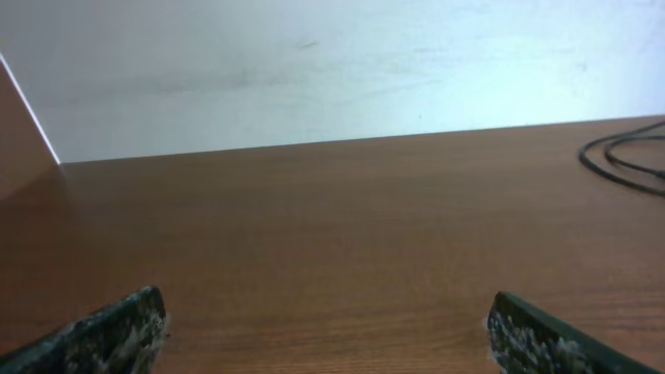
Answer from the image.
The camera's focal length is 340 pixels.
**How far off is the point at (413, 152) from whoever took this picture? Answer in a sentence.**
I'd say 55.5 cm.

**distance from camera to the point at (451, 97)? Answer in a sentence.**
The depth is 58.2 cm.

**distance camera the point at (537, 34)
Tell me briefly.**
Estimated at 52.9 cm.

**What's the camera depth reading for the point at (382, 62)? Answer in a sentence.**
It's 55.5 cm away.

